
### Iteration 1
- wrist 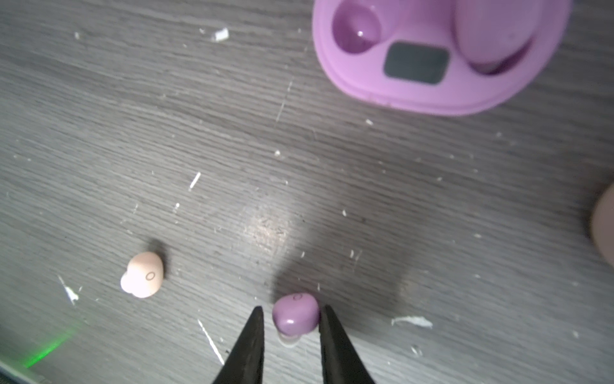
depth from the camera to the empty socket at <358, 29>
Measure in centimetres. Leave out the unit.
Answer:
6.1

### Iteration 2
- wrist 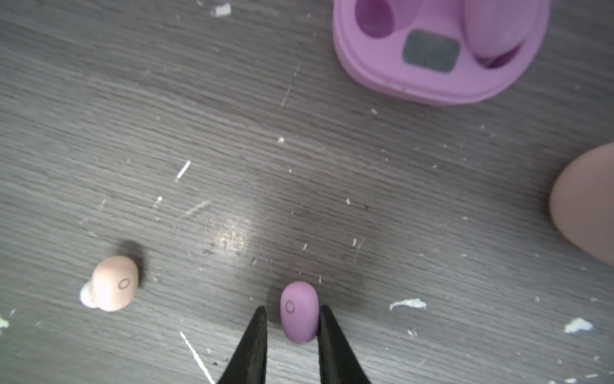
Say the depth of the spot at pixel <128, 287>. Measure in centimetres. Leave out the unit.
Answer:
9.1
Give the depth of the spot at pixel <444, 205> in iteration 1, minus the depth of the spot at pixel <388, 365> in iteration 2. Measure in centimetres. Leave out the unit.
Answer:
-2.5
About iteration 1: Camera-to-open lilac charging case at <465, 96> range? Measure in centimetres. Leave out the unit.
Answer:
5.6
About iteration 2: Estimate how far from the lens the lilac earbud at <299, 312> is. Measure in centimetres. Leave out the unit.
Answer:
8.7
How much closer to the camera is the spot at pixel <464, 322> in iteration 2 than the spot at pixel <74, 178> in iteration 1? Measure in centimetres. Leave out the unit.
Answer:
2.1
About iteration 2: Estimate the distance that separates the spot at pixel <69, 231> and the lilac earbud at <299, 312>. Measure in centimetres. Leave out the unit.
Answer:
10.9
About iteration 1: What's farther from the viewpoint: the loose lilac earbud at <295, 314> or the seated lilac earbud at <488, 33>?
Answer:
loose lilac earbud
